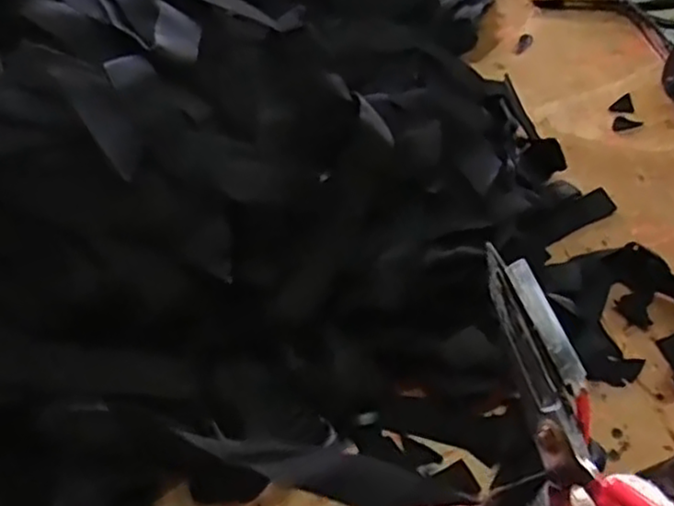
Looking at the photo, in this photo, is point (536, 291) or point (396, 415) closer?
point (536, 291)

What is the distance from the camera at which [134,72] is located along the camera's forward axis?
1.504ft

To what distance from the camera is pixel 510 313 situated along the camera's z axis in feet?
0.994

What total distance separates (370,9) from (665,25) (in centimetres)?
31.5

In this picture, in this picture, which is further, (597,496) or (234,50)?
(234,50)

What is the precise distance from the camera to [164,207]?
44.1cm

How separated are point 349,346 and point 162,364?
0.115 m

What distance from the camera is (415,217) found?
0.474 meters

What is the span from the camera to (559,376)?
0.288m

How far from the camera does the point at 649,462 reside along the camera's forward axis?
1.489ft

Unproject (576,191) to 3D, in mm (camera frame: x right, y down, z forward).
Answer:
(193, -50, 565)

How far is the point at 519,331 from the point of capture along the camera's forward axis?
0.300 meters

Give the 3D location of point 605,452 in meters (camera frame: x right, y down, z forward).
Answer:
(0.179, 0.134, 0.457)

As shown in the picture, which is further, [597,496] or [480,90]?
[480,90]

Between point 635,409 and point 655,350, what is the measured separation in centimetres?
4.9

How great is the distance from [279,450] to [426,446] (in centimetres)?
12.6

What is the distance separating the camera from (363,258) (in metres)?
0.473

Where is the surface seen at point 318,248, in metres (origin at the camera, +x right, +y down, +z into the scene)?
(-0.010, -0.002, 0.471)

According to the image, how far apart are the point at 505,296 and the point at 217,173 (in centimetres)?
21.3

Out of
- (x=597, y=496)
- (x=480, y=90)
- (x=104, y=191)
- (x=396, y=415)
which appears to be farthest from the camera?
(x=480, y=90)

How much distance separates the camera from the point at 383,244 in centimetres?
47.3

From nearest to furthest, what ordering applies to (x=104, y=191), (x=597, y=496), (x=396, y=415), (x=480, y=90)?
(x=597, y=496), (x=104, y=191), (x=396, y=415), (x=480, y=90)

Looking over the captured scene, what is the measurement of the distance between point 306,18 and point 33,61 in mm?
172
